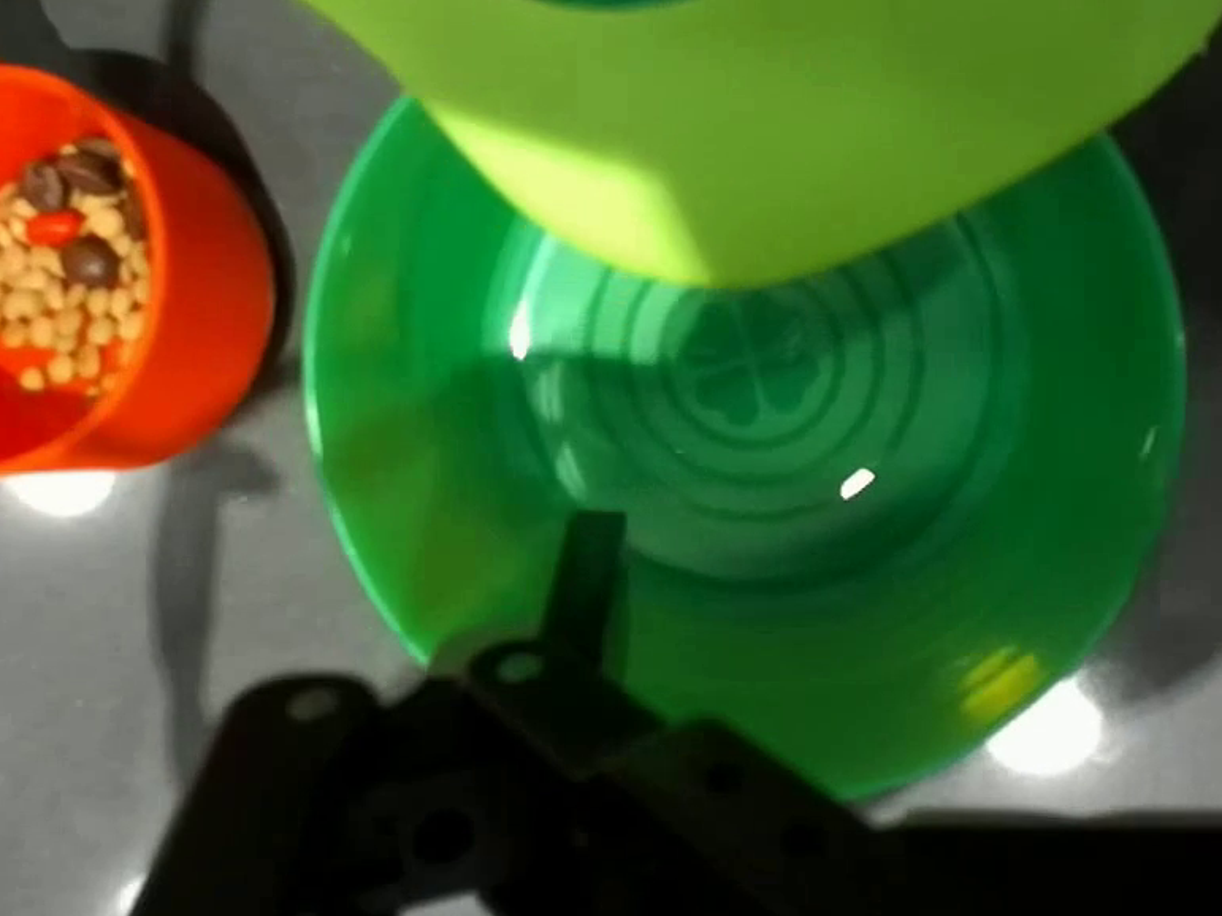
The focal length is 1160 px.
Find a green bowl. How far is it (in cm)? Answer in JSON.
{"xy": [874, 438], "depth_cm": 20.3}
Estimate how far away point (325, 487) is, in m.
0.174
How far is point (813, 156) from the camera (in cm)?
12.0
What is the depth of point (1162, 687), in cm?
21.5
